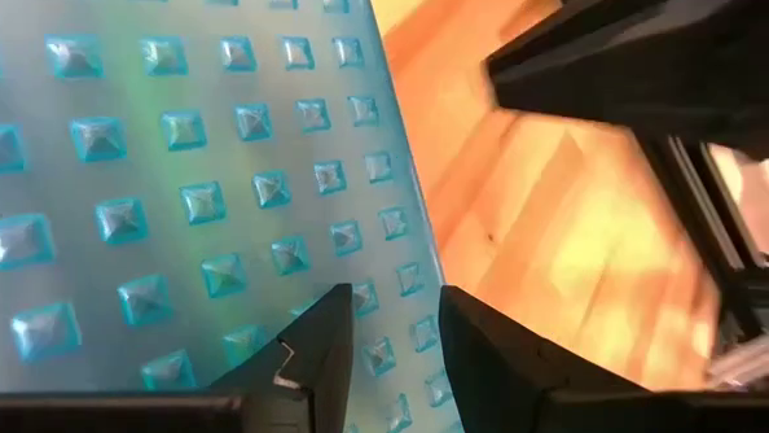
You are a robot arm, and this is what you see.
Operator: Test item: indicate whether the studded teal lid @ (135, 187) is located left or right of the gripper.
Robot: Left.
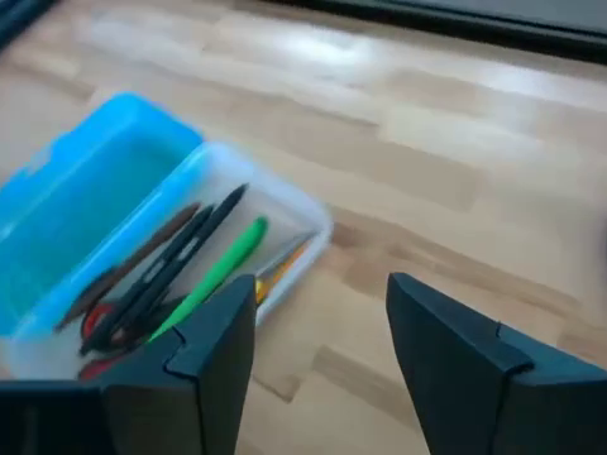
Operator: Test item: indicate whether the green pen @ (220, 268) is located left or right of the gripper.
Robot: Left.
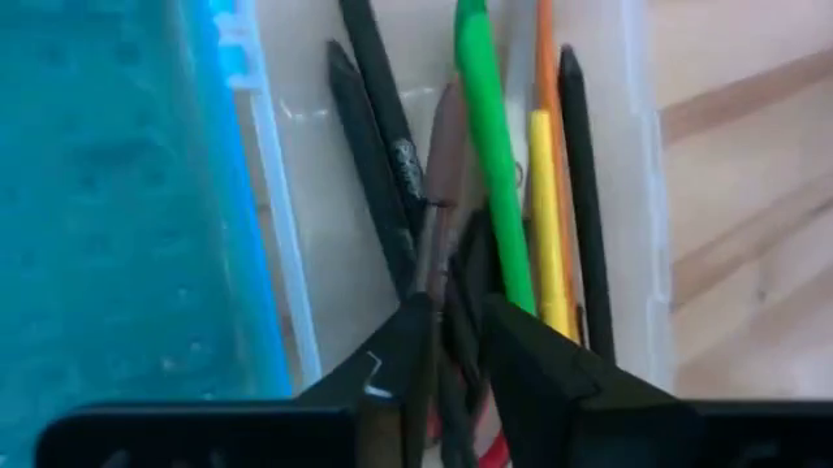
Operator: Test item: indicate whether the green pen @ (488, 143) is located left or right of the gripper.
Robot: Right.
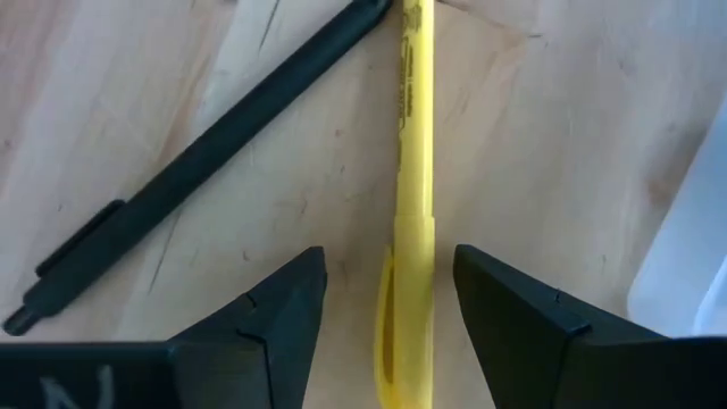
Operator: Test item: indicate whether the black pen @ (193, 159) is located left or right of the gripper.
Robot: Left.
